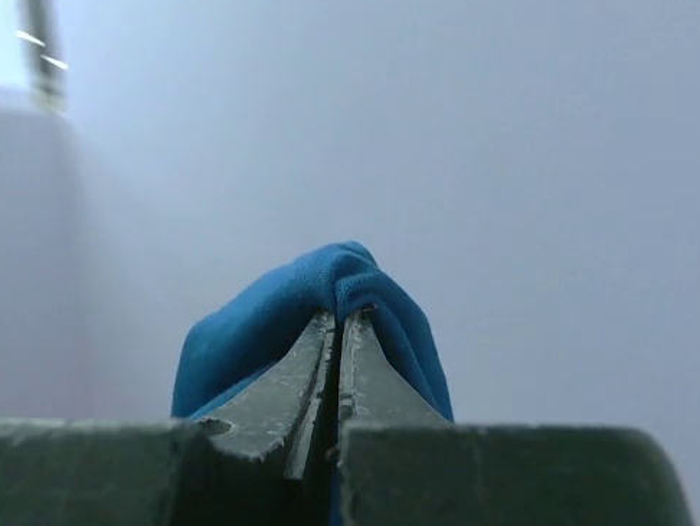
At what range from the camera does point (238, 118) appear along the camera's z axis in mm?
751

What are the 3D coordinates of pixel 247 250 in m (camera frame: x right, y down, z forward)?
(-0.143, -0.018, 0.789)

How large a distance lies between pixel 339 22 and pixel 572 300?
15.95 inches

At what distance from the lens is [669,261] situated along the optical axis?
0.527 m

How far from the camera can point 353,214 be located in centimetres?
68.7

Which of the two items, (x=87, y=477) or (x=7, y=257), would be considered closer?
(x=87, y=477)

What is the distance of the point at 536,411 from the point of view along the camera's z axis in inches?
24.79

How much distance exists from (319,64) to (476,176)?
0.774 feet

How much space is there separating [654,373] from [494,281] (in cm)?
18.5

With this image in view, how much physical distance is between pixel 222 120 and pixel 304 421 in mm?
736

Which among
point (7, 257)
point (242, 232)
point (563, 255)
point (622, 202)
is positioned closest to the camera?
point (622, 202)

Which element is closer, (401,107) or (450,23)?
(450,23)

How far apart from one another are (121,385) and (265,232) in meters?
0.438

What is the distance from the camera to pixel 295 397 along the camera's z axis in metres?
0.090

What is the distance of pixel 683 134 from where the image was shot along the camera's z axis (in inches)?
19.23

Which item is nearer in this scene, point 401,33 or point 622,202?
point 622,202

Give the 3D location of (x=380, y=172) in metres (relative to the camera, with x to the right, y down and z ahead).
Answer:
(0.036, -0.105, 0.656)

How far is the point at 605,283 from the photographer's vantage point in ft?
1.838

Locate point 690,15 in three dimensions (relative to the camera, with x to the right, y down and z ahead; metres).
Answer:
(0.291, -0.212, 0.469)

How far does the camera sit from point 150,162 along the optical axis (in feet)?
2.798

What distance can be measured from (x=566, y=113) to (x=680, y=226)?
14.9 cm

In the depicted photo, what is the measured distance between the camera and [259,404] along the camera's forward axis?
0.087 m

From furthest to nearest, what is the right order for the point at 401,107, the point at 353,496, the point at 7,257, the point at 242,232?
the point at 7,257
the point at 242,232
the point at 401,107
the point at 353,496
